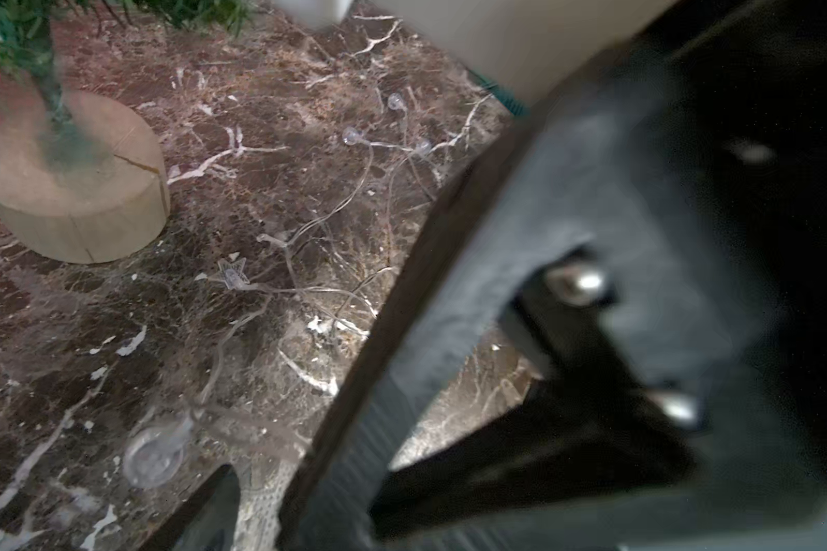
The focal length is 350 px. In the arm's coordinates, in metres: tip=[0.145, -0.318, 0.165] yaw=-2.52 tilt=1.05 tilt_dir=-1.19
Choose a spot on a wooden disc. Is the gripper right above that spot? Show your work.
Wooden disc: pixel (83, 214)
Going straight down, the gripper lands at: (373, 481)
Gap right in the image ≈ -0.135 m
Gap up in the image ≈ 0.127 m
Image right, in the arm's axes = (cos(yaw), sin(yaw)) = (cos(-2.52), sin(-2.52)) = (-0.813, -0.582)
Image up, in the arm's axes = (-sin(yaw), cos(yaw)) = (0.582, -0.813)
Move = gap right × image right + gap up × image up = -0.135 × (-0.813, -0.582) + 0.127 × (0.582, -0.813) = (0.184, -0.025) m
Goal = tip + move = (0.145, -0.318) + (0.184, -0.025) = (0.329, -0.343) m
Distance to move = √(0.184² + (-0.025)²) = 0.186 m
Lined up (within 0.02 m)? 0.186 ≥ 0.02, so no
